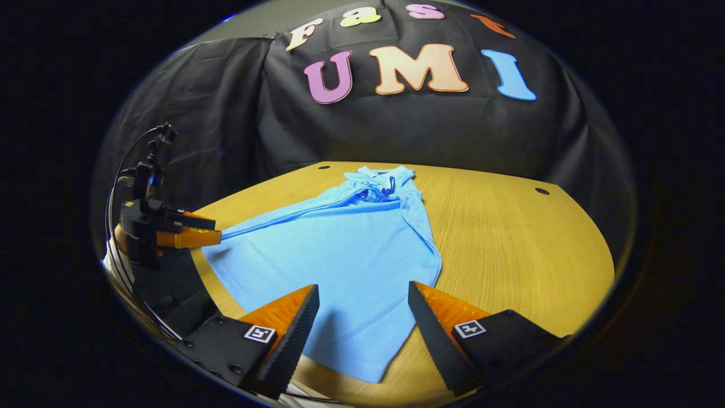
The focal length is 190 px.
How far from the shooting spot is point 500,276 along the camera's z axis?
16.5cm

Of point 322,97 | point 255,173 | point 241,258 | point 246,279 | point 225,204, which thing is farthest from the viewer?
point 255,173

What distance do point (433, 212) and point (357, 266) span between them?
0.201 meters

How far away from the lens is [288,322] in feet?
0.266

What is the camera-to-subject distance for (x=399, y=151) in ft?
2.367

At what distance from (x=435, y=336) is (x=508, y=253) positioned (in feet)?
0.700

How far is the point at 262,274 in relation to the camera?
0.672ft

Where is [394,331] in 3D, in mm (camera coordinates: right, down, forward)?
(29, 127, 129)

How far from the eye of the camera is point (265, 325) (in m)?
0.073

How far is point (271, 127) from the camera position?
2.972ft

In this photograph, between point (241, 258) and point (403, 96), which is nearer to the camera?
point (241, 258)

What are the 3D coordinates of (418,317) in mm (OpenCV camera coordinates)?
(44, 96, 114)

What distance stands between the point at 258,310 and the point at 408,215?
0.288m

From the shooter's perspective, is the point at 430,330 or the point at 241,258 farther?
the point at 241,258

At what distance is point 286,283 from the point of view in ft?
0.635

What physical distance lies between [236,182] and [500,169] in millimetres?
1304

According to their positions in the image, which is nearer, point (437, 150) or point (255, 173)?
point (437, 150)

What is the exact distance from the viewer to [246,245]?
0.268m

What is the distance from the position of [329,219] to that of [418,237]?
0.565 feet

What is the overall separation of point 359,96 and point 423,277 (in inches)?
31.29

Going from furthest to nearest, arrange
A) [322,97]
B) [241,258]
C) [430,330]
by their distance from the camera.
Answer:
[322,97], [241,258], [430,330]

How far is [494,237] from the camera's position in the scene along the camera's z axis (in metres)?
0.239

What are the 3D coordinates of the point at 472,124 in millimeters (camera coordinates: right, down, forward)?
(408, -358, 510)
